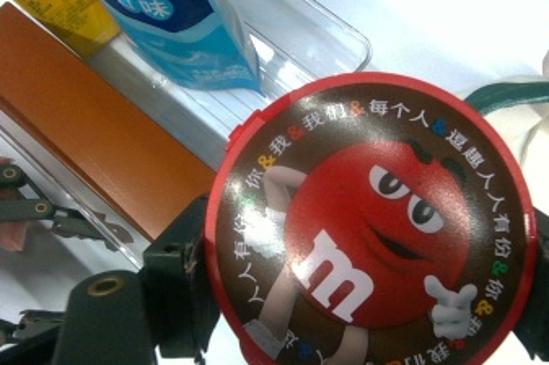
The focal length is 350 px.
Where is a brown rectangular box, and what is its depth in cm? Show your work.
Location: (41, 92)
Edges: (54, 154), (111, 87)
Span in pixels = √((111 − 54)² + (154 − 87)²) = 88 px
Actual span ≈ 4.7 cm
Depth = focal length × actual span ÷ span in pixels = 350 × 4.7 ÷ 88 = 18.7 cm
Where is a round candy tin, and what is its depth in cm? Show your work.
Location: (370, 227)
Edges: (206, 231), (535, 231)
Span in pixels = 535 − 206 = 329 px
Actual span ≈ 7.2 cm
Depth = focal length × actual span ÷ span in pixels = 350 × 7.2 ÷ 329 = 7.7 cm
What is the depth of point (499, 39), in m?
0.27
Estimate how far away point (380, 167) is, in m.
0.08
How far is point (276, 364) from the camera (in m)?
0.08
